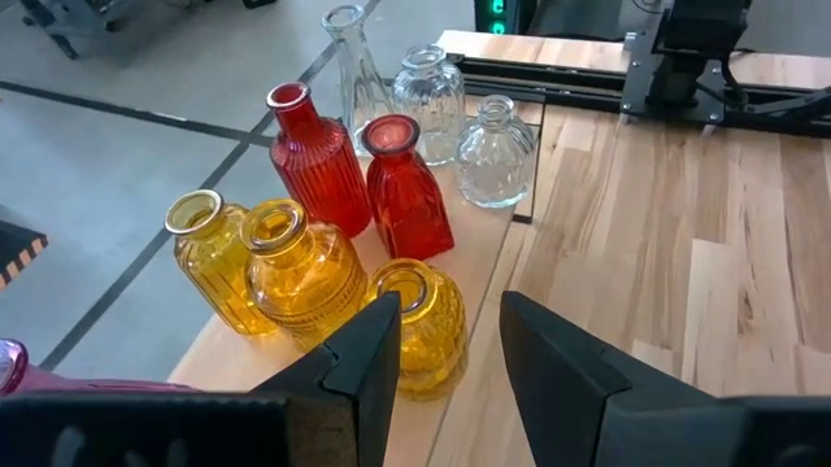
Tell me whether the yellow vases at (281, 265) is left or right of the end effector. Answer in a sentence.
For alignment with the yellow vases at (281, 265), the direction of travel is left.
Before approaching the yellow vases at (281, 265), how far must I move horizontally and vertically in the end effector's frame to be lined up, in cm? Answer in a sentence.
In the gripper's frame, pointing the fingers straight at the yellow vases at (281, 265) calls for a shift of 7.9 cm to the left and 3.0 cm down.
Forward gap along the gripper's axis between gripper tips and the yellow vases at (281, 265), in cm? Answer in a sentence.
Along the gripper's pointing direction, the yellow vases at (281, 265) lies ahead of the fingertips by 9.7 cm.
